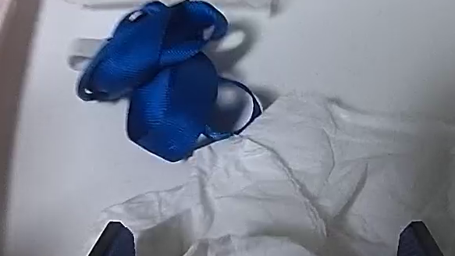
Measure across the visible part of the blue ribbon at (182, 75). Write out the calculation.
True size: about 5.2 cm
Opposite edges: (130, 139), (227, 22)
Size in pixels = sqrt((227 - 130)^2 + (139 - 22)^2) = 152 px
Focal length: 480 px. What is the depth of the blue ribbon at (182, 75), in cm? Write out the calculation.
Depth = focal length * true size / size in pixels = 480 * 5.2 / 152 = 16.4 cm
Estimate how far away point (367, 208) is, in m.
0.135
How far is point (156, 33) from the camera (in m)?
0.156
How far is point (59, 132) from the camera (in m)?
0.174
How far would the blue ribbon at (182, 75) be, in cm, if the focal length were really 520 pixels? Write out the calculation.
Depth = focal length * true size / size in pixels = 520 * 5.2 / 152 = 17.8 cm
